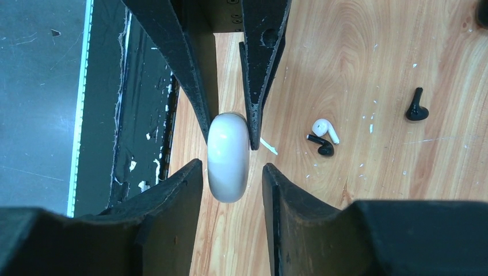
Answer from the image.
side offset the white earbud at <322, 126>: 8.6 centimetres to the right.
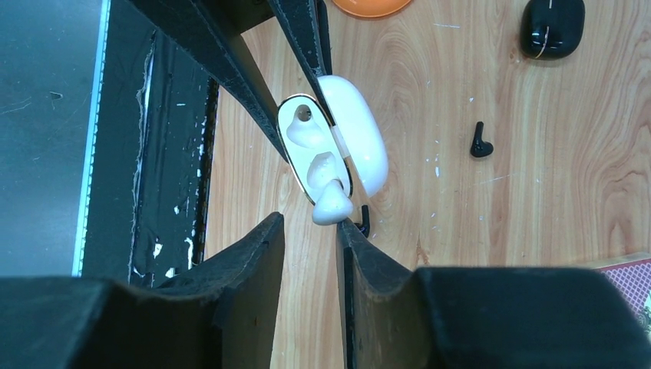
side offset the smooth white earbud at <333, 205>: 1.0 centimetres to the right.
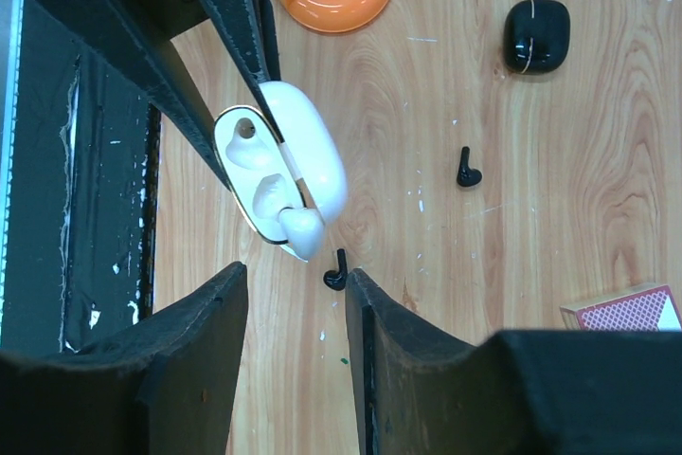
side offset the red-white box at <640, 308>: 23.1 centimetres to the right.
